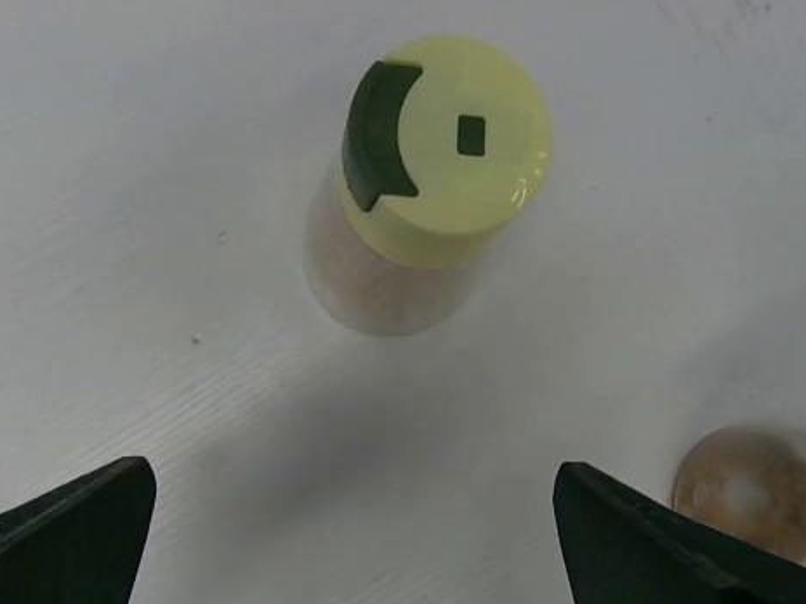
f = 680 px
- Identify whether the small yellow-capped spice bottle at <428, 164> is left or right of the gripper in the image. Answer in a sentence.
- In this image, the small yellow-capped spice bottle at <428, 164> sits on the gripper's right.
- how far till the fingertips are even with the small yellow-capped spice bottle at <428, 164>
[centimetres] Answer in a sentence.
- The fingertips would come level with the small yellow-capped spice bottle at <428, 164> after a forward move of 5 cm.
